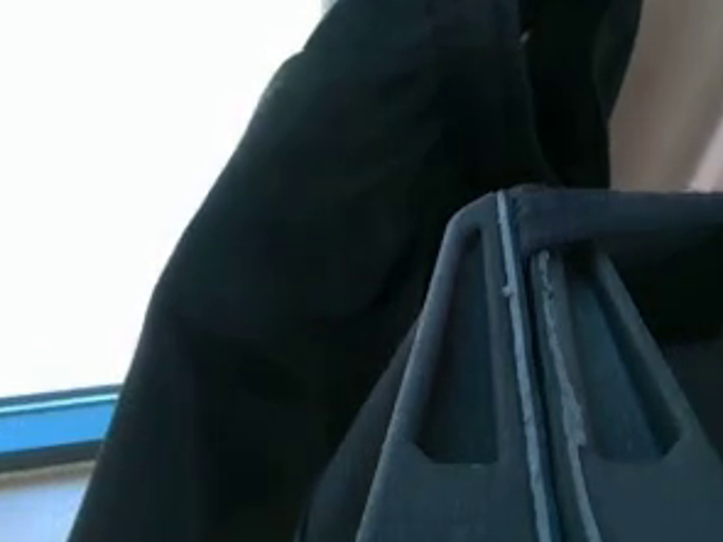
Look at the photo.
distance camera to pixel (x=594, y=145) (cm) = 40
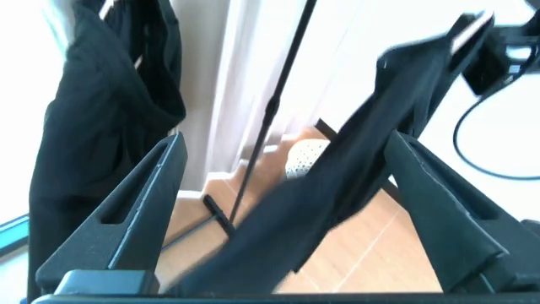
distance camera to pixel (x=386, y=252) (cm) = 148
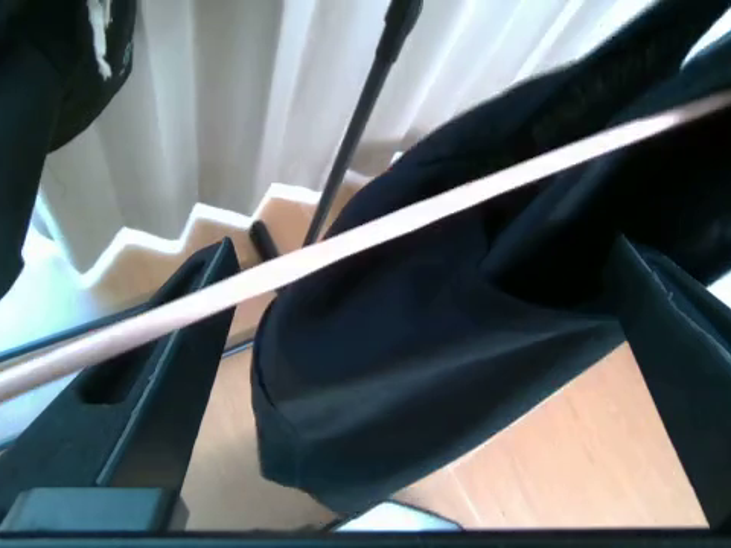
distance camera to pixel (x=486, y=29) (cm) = 100
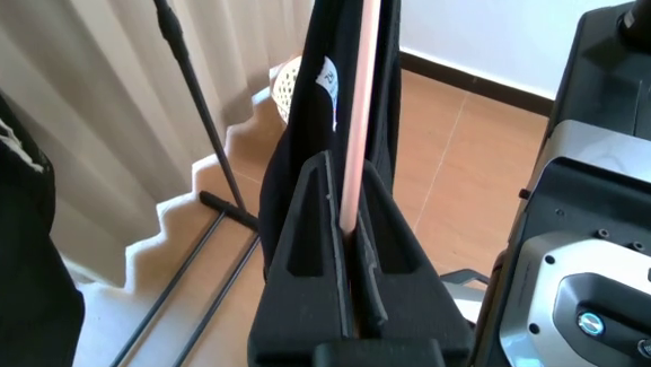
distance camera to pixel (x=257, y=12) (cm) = 122
